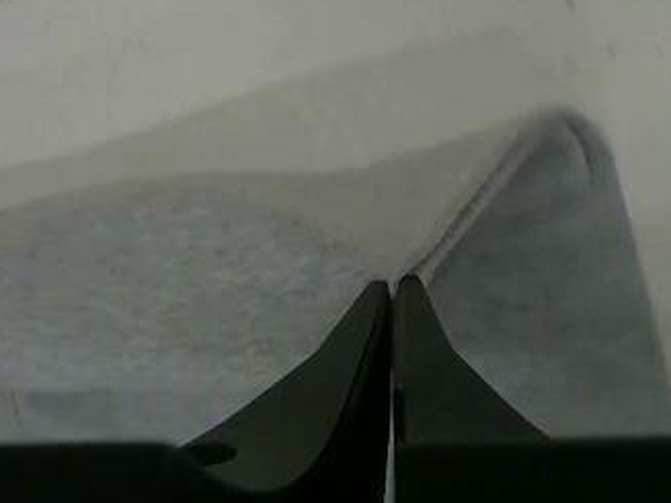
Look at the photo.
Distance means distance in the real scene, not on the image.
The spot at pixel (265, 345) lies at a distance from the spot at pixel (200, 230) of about 5.6 cm.
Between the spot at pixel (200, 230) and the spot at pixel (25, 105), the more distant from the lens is the spot at pixel (25, 105).
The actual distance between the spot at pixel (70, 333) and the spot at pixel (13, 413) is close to 7.3 cm.
